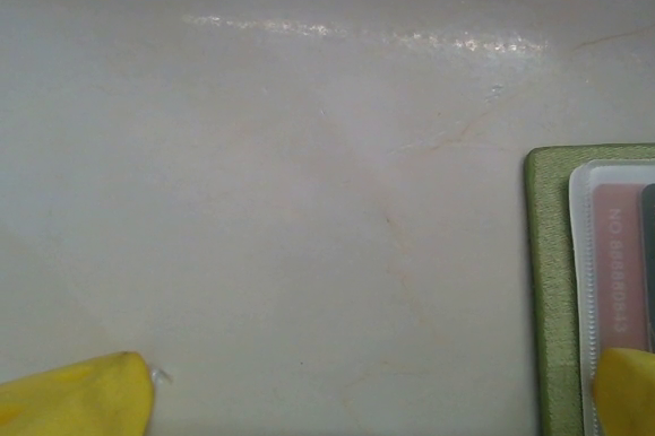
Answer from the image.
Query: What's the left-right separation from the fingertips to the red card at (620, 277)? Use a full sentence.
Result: The arm's lateral step to align the jaws with the red card at (620, 277) is 57mm right.
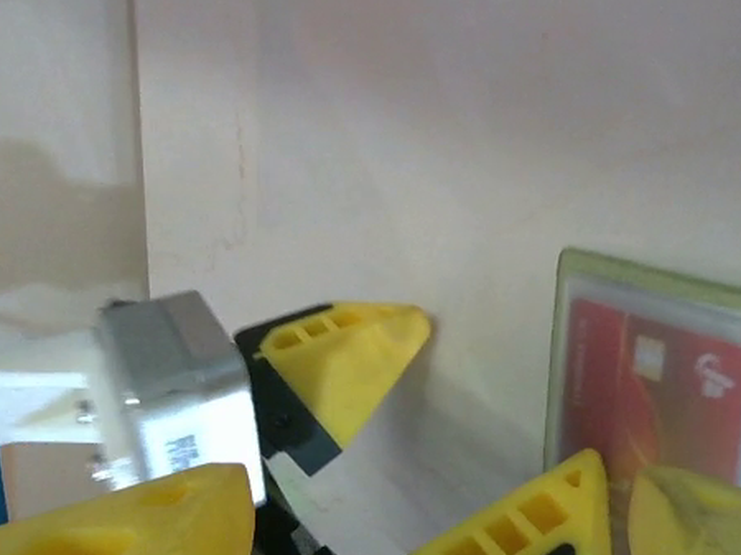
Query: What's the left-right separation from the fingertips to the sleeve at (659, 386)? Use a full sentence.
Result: The arm's lateral step to align the jaws with the sleeve at (659, 386) is 57mm right.
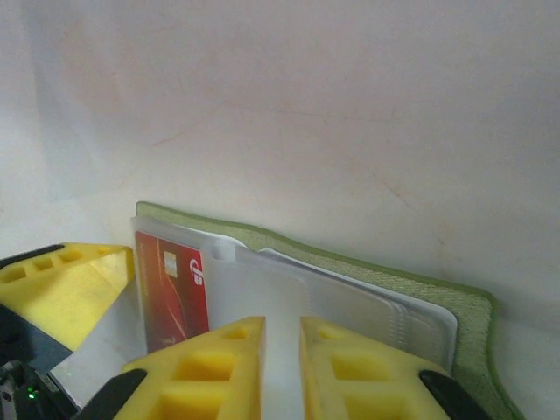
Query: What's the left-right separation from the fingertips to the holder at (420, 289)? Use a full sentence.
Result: The arm's lateral step to align the jaws with the holder at (420, 289) is 36mm right.
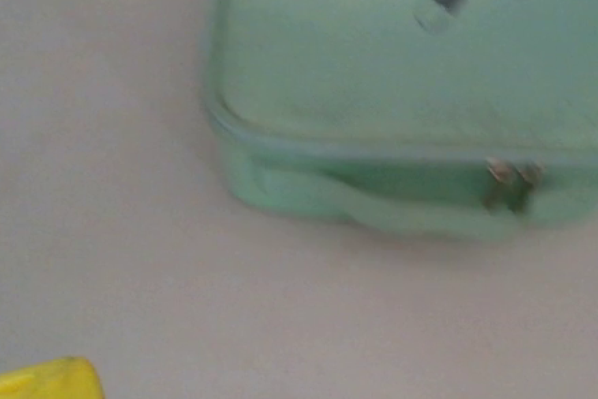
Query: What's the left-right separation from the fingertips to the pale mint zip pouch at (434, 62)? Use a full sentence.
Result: The arm's lateral step to align the jaws with the pale mint zip pouch at (434, 62) is 36mm right.
